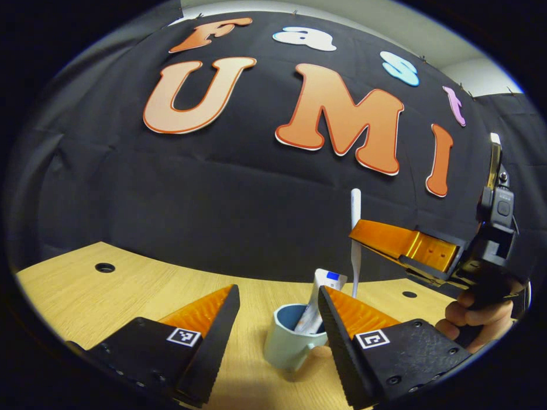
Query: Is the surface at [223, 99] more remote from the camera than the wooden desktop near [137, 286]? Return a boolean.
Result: true
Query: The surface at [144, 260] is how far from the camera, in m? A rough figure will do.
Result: Estimated at 0.43 m.
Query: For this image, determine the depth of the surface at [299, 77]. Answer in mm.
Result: Around 426 mm.
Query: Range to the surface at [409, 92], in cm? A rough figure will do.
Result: Its depth is about 46 cm.
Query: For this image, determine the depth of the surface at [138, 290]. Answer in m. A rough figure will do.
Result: Approximately 0.29 m.
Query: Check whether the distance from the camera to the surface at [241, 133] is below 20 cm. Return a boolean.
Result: false
